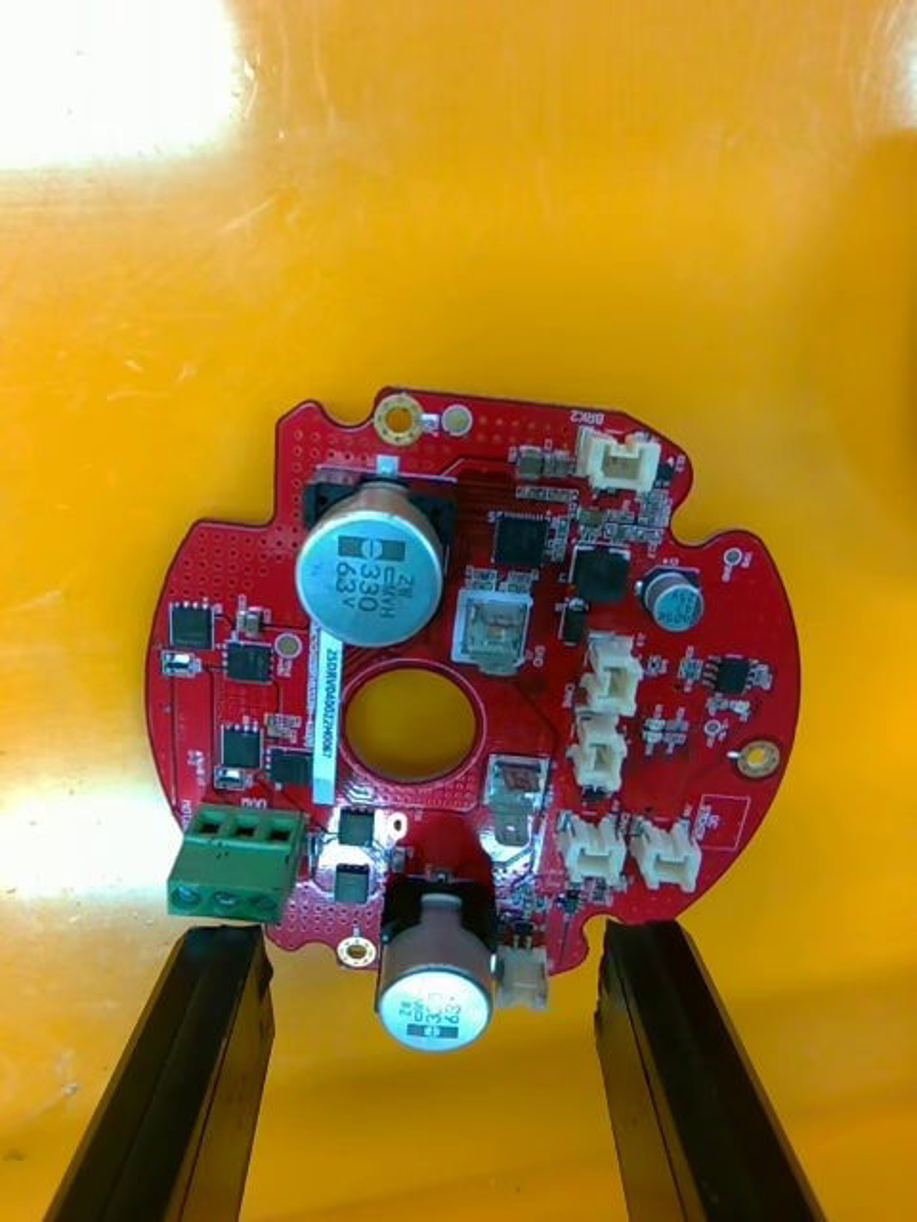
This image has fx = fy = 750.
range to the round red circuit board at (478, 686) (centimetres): 10.4
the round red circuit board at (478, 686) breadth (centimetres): 9.0
